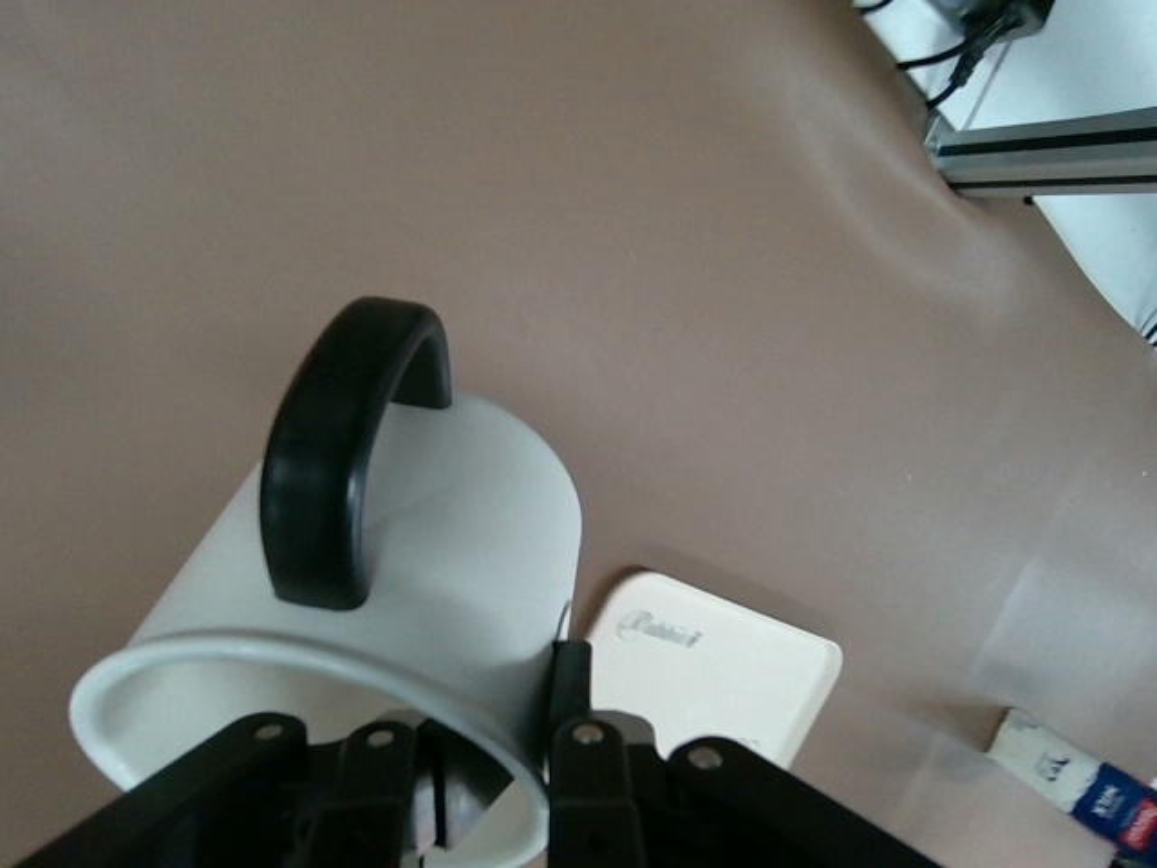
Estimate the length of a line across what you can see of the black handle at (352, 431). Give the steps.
Actual size ~ 6.1 cm
Edges: (282, 597), (408, 303)
Apparent size = sqrt((408 - 282)**2 + (597 - 303)**2) = 320 px
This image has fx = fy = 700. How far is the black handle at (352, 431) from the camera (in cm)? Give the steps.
Distance = focal length * actual size / apparent size = 700 * 6.1 / 320 = 13.3 cm
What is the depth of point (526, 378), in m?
0.464
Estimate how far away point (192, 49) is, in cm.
33.5
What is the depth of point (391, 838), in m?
0.085
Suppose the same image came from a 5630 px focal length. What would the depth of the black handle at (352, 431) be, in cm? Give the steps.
Distance = focal length * actual size / apparent size = 5630 * 6.1 / 320 = 107.3 cm
